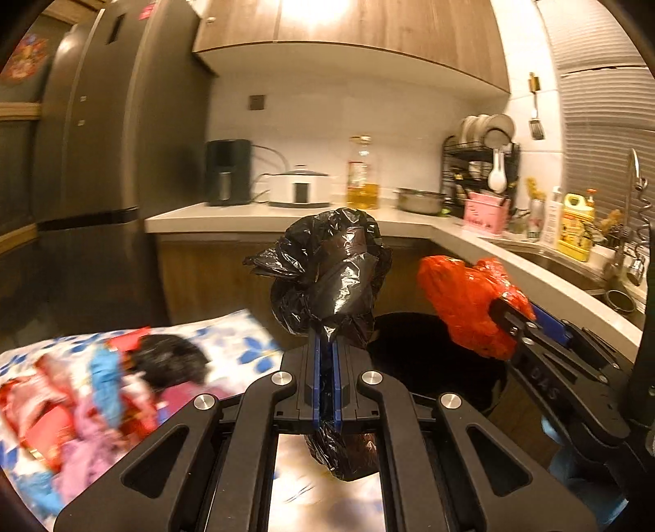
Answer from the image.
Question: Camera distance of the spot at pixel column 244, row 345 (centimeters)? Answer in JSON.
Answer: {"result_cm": 42.3}

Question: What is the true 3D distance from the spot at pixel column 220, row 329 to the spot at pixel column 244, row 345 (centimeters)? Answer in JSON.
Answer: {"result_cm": 8.2}

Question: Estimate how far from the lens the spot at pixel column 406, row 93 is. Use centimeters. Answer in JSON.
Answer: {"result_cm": 112.5}

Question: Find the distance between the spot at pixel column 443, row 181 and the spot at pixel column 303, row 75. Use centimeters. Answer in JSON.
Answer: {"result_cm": 98.8}

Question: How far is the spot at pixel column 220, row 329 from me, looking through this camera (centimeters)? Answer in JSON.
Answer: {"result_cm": 46.9}

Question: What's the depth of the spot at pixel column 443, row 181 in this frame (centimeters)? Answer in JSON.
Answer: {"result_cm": 129.4}

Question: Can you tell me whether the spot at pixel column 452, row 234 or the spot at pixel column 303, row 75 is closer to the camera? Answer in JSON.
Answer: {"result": "spot at pixel column 452, row 234"}

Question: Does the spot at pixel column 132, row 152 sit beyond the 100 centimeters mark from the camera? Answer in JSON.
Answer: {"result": false}

